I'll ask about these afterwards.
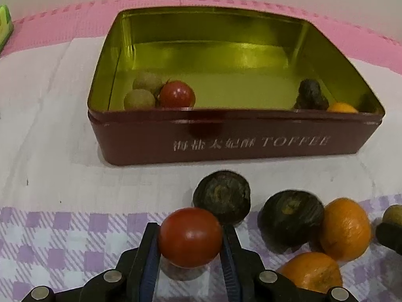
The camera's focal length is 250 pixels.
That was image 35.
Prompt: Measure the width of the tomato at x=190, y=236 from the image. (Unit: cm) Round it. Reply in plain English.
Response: About 3 cm across.

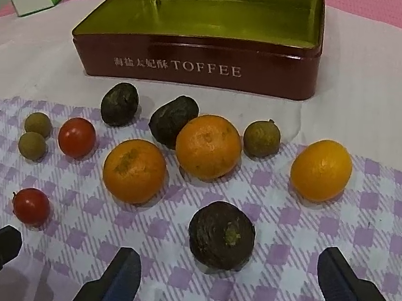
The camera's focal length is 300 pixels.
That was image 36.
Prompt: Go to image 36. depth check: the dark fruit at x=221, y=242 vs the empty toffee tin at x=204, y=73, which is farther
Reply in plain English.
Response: The empty toffee tin, by depth.

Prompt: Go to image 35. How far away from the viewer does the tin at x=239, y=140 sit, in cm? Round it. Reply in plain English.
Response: About 16 cm.

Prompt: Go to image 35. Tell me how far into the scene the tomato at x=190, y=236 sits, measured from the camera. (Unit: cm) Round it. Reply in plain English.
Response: It's about 10 cm away.

